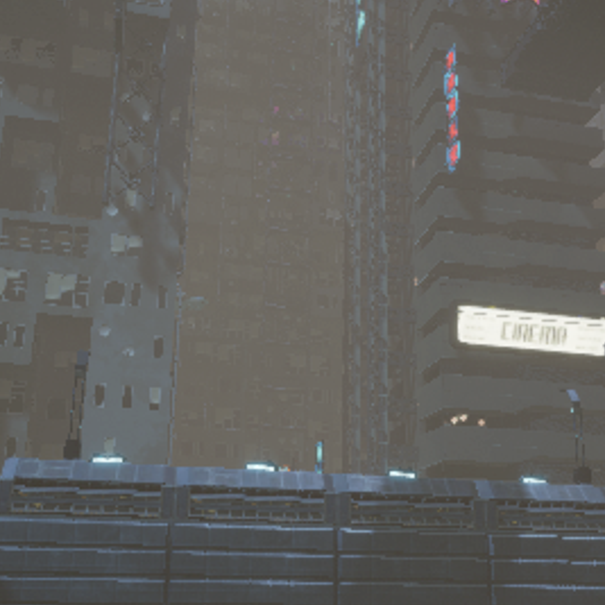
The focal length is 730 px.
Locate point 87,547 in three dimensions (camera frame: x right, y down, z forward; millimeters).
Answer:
(-7318, 8440, 23912)

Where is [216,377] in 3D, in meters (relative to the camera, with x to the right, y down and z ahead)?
(-7.73, 7.14, 65.32)

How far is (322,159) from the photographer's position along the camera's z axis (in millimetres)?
77445

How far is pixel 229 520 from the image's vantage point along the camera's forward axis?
2608 cm

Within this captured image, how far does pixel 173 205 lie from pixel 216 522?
24.1 m

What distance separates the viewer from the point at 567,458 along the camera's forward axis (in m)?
41.8

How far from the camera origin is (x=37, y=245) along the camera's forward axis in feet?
141

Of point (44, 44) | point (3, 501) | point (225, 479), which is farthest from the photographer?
point (44, 44)

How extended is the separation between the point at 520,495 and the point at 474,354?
587 inches

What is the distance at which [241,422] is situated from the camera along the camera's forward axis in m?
64.3

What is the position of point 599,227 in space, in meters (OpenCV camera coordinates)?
(19.21, -4.50, 47.59)

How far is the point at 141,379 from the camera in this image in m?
40.5

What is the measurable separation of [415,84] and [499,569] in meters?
36.6

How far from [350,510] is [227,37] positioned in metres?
64.9

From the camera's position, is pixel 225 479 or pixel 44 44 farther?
pixel 44 44

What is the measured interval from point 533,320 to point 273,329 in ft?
103

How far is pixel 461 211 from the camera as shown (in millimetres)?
45723

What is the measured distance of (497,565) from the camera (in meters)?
26.5

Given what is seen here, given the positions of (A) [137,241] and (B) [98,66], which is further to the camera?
(B) [98,66]

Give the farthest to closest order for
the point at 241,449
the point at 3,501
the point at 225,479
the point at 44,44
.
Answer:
the point at 241,449 → the point at 44,44 → the point at 225,479 → the point at 3,501

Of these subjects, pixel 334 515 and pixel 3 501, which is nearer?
pixel 3 501

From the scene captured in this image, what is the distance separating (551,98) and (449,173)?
10.7 m

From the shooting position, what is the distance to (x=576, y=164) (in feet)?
161
